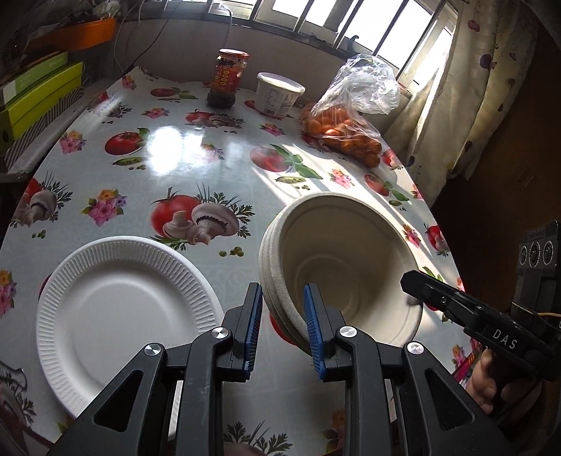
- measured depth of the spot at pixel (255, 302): 4 inches.
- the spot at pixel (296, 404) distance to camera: 6 inches.
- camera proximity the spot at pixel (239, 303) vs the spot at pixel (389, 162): The spot at pixel (239, 303).
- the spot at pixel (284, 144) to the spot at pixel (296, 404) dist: 16 inches.
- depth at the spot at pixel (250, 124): 17 inches.
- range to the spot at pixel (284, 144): 16 inches.
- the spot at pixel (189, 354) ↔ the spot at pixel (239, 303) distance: 5 inches.
